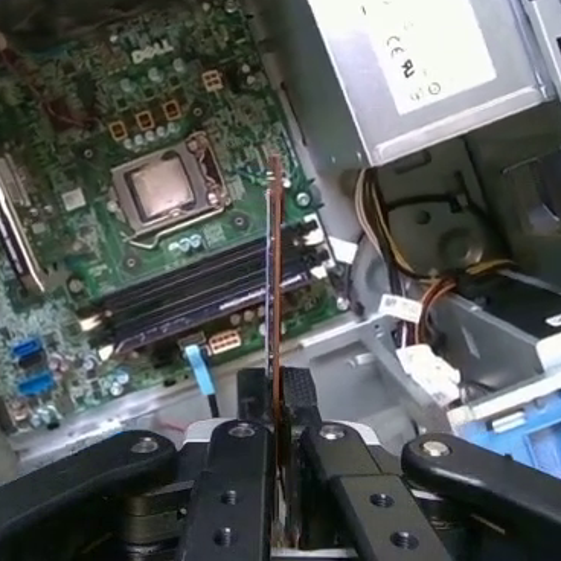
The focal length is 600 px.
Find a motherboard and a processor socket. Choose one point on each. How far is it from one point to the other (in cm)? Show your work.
Motherboard: pixel (87, 176), depth ~ 38.9 cm
Processor socket: pixel (168, 188), depth ~ 38.4 cm
Offset across the image ~ 5.3 cm
Depth offset = 38.9 - 38.4 = 0.5 cm
Total distance = sqrt(offset across the image**2 + depth offset**2) = sqrt(5.3**2 + 0.5**2) = 5.3 cm
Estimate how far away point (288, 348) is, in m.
0.403
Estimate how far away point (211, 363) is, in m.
0.396
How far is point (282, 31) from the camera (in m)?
0.330
